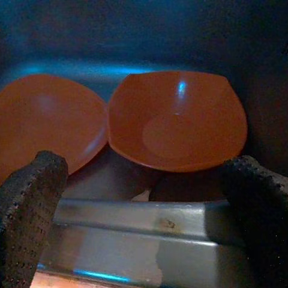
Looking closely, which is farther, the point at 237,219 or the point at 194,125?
the point at 194,125

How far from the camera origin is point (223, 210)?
3.87 inches

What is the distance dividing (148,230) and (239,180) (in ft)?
0.125

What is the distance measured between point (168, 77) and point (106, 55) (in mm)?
125

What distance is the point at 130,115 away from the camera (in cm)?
35.8

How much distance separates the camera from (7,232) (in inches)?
2.27

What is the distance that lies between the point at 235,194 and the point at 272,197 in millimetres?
19

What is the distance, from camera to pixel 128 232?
9.2 centimetres

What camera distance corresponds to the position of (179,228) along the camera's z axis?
0.304ft

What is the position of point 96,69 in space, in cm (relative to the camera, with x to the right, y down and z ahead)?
(-8.7, -13.6, 43.2)

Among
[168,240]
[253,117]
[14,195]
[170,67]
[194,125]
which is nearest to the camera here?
[14,195]

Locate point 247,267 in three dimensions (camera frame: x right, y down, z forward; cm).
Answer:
(3.4, 4.1, 8.3)

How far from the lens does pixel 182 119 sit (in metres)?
0.365

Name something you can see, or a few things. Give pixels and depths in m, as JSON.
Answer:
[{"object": "orange bowl", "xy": [177, 123], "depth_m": 0.363}, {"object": "orange plate", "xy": [30, 135], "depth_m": 0.350}]

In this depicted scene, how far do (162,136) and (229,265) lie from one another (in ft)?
0.905

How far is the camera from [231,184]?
0.305ft

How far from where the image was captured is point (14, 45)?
40.5 cm

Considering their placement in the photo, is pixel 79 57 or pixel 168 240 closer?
pixel 168 240
